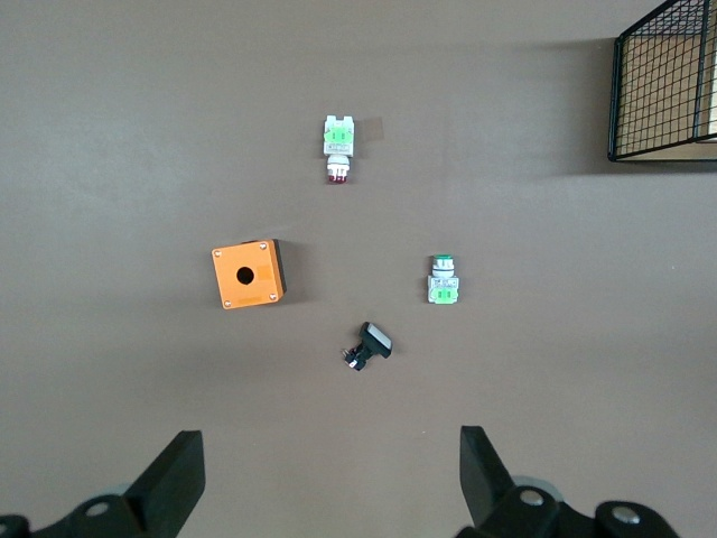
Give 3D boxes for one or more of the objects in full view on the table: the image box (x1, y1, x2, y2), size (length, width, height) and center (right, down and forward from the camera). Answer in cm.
small black device: [343, 322, 392, 371]; [6.6, 4.8, 3.0]; [1.1, 11.0, 59.6] cm

